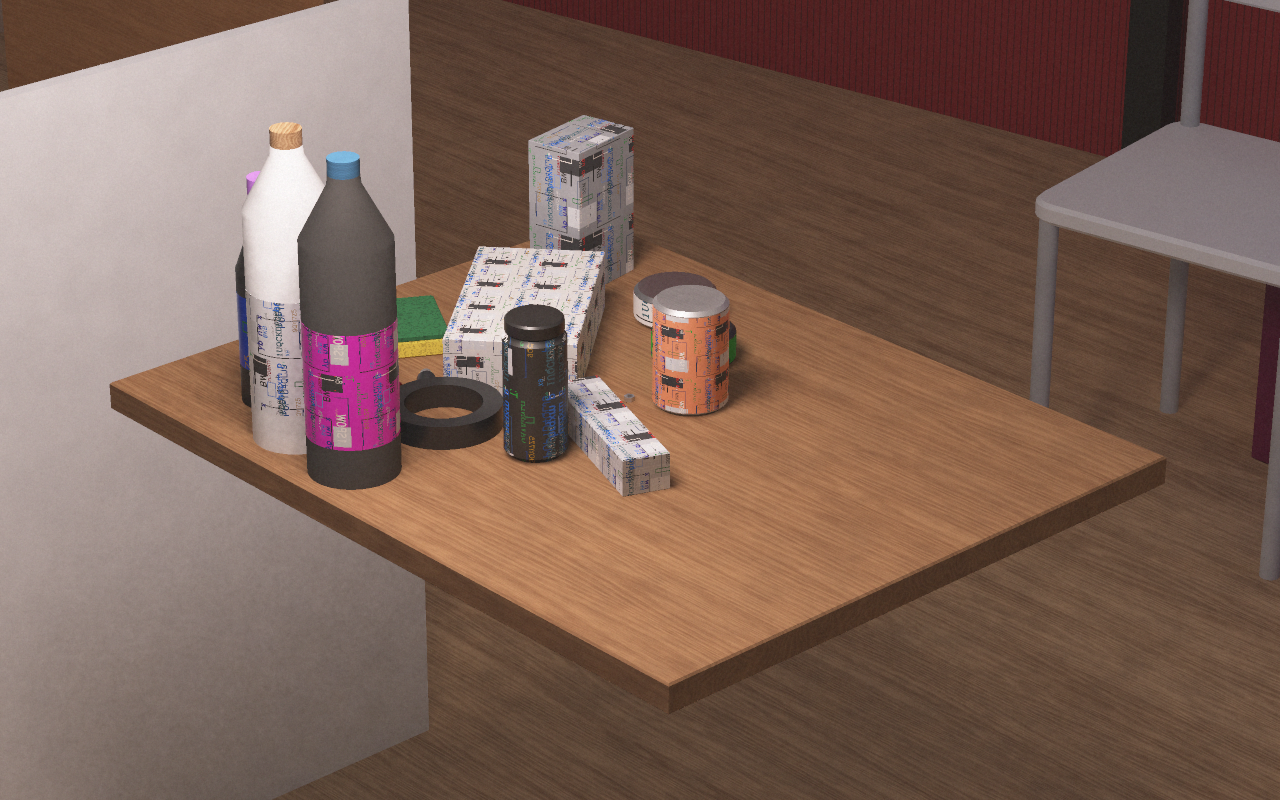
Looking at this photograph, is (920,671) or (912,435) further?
(920,671)

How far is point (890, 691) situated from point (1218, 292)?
1443mm

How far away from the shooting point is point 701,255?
226.52 inches

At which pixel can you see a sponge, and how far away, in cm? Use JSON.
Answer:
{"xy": [419, 327], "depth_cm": 345.1}

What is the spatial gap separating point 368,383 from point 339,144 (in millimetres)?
852

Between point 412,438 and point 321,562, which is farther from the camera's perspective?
point 321,562

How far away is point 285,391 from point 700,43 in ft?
11.669

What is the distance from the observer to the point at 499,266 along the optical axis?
349.7 centimetres

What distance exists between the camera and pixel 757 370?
341.6 centimetres

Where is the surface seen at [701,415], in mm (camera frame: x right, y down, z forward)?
(59, 15, 3320)

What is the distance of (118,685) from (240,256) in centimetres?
85.3

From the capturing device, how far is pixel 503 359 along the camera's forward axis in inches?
125.89

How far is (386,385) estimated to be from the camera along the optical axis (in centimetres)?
314.9

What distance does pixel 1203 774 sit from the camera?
424.9 cm

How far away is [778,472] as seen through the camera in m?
3.209

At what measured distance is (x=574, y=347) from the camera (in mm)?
3323

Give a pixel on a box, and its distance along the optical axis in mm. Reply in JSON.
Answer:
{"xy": [615, 438], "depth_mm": 3189}

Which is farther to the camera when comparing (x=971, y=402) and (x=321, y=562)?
(x=321, y=562)

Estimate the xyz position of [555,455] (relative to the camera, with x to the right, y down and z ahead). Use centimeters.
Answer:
(-7.9, 5.2, 322.4)
